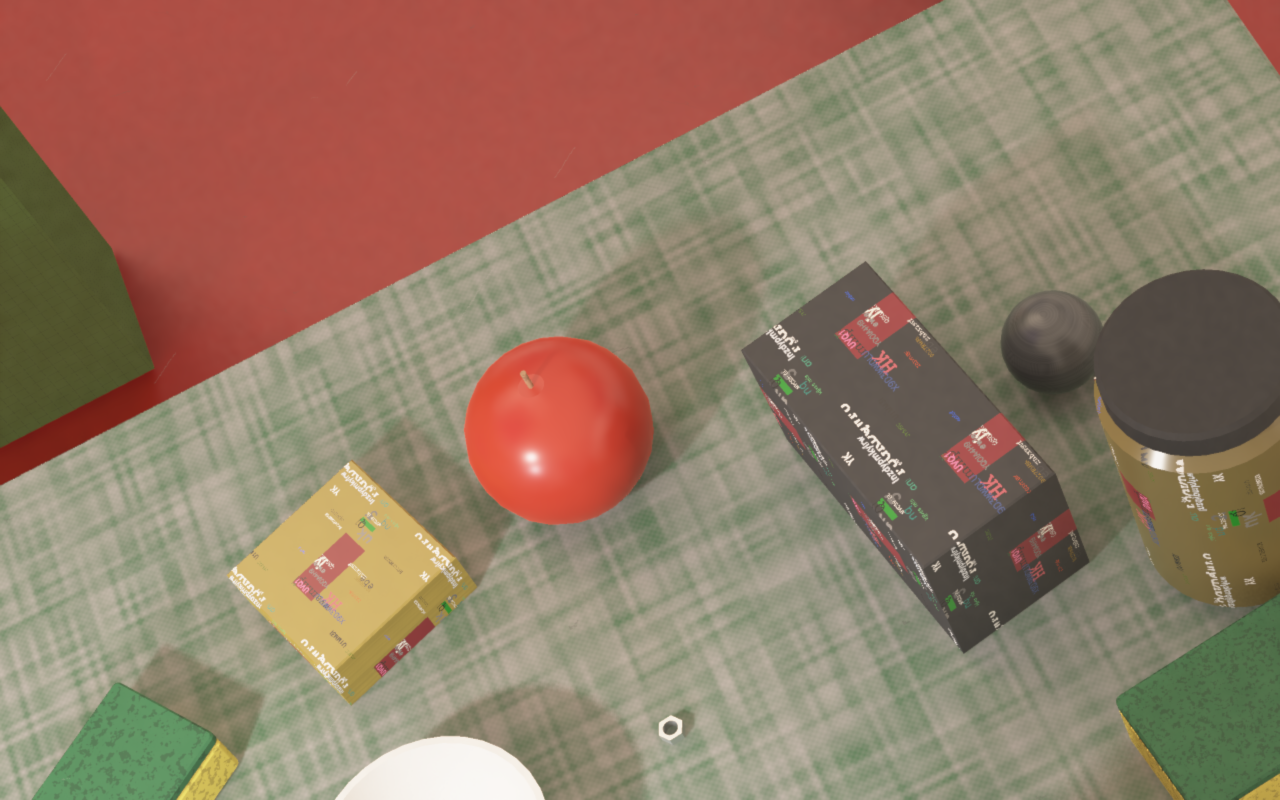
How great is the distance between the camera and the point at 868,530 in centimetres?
129.1

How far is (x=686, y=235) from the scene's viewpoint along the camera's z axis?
141.9cm

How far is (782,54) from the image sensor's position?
95.91 inches

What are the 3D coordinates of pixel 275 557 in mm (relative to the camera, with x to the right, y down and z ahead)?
(-156, 67, 1360)

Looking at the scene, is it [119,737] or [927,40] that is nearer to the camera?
[119,737]

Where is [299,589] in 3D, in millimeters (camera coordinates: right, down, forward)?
(-144, 80, 1347)

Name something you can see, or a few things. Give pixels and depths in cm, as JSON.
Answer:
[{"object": "box", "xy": [352, 581], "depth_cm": 134.1}, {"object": "ball", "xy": [1051, 341], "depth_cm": 128.6}]

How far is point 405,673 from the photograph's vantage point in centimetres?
134.4

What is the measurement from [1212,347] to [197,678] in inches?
18.78

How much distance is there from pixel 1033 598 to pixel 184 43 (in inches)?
59.52

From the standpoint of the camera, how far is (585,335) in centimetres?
140.7

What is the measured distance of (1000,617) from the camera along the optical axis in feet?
4.150

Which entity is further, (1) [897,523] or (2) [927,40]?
(2) [927,40]

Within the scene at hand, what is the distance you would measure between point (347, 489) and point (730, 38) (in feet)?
3.789

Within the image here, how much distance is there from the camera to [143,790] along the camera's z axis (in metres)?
1.317

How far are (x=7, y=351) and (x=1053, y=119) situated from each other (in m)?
1.191

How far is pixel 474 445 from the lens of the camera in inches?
52.04

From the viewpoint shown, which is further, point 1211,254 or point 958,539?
point 1211,254
